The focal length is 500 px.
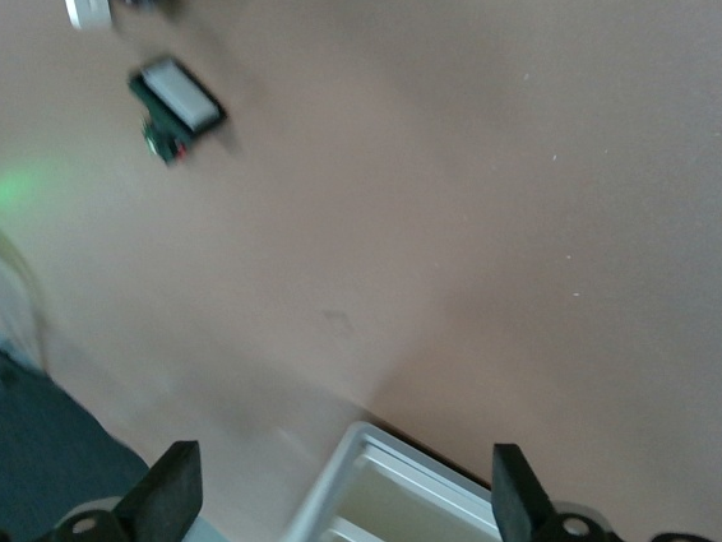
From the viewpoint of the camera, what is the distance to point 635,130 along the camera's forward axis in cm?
22.7

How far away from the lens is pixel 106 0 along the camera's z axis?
305 mm

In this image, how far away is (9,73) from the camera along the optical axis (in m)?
0.38

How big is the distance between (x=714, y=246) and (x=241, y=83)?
0.28 meters

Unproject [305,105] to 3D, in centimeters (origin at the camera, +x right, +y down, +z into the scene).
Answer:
(-3.2, -9.6, 29.1)

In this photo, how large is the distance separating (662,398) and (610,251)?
11.2 centimetres

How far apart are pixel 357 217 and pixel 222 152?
0.10 meters

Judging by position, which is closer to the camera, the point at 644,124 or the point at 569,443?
the point at 644,124

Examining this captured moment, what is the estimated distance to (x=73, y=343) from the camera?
0.59 meters

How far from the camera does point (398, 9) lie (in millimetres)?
242

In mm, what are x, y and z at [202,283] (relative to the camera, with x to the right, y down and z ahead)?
(-135, 11, 425)

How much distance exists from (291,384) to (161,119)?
0.26 metres

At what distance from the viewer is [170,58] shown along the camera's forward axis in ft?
1.02

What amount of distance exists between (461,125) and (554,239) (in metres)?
0.08

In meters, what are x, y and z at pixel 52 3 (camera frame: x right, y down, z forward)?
(-0.197, -0.172, 0.326)

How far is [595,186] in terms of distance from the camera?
0.25 metres

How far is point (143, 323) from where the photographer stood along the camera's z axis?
0.50m

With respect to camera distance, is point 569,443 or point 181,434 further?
point 181,434

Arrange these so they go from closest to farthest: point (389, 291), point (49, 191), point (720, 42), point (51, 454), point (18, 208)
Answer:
point (720, 42) → point (389, 291) → point (49, 191) → point (18, 208) → point (51, 454)

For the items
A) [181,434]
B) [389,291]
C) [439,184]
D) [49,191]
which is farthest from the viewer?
[181,434]

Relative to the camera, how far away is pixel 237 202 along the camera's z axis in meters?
0.36

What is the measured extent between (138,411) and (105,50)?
44.5 centimetres

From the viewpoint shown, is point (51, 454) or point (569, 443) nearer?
point (569, 443)
